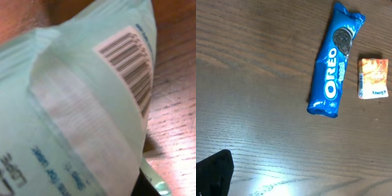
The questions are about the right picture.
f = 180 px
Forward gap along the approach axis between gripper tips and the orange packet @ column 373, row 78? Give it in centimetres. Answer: The orange packet @ column 373, row 78 is 24.3 cm ahead.
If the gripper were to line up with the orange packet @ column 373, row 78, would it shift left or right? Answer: Should be right.
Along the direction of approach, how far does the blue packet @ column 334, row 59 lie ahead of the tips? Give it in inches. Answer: Around 9.2 in to go.
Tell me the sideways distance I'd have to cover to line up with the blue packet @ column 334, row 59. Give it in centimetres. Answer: Roughly 2.8 cm right.
